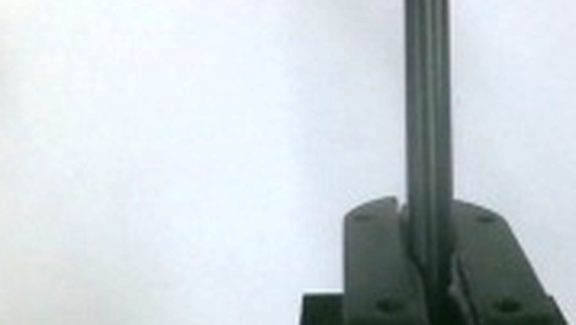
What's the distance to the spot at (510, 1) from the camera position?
18.2 cm
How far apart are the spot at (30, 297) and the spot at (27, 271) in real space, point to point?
0.7 cm
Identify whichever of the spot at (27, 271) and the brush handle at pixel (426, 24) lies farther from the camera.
the spot at (27, 271)
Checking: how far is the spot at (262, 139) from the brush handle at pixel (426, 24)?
9.1 cm
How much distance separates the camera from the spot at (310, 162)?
17.3 cm
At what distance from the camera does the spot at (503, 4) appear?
18.2 cm
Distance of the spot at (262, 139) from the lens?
18.0 cm
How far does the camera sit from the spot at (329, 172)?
17.0 cm
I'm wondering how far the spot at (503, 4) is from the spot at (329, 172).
6.5 cm
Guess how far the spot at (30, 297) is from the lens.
17.3 cm
